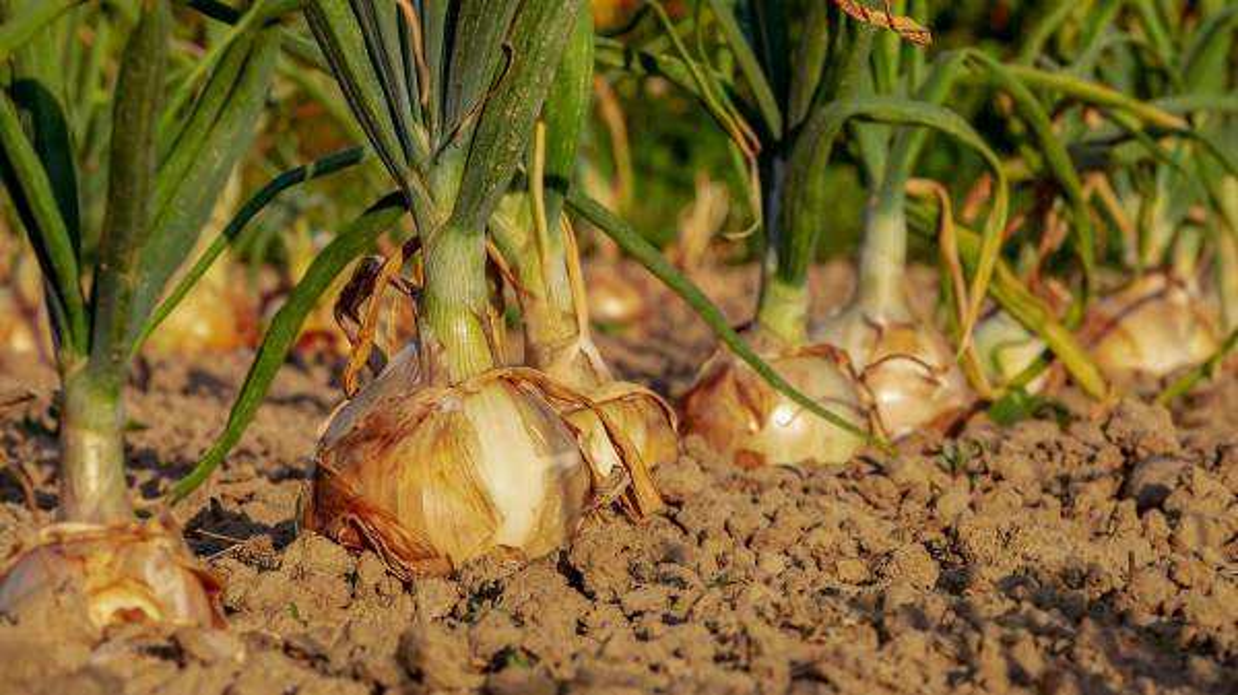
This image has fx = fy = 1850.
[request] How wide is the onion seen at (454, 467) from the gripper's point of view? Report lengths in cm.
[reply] Just about 9.2 cm.
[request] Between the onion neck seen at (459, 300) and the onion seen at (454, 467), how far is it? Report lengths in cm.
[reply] About 5.2 cm.
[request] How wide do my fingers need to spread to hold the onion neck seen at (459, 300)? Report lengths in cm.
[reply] Maybe 1.8 cm.
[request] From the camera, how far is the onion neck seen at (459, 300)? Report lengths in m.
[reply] Estimated at 0.530 m.
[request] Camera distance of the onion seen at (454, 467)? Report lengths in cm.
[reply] About 50.6 cm from the camera.
